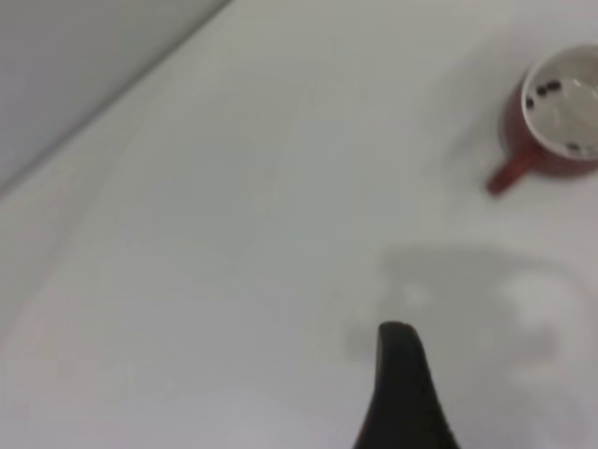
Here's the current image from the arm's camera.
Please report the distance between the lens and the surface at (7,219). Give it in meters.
0.620

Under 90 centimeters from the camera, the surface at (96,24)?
Yes.

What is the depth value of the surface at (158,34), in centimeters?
56.6

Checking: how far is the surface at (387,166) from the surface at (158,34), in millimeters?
258

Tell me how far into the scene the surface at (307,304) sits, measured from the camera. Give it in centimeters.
52.4

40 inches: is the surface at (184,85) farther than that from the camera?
No.

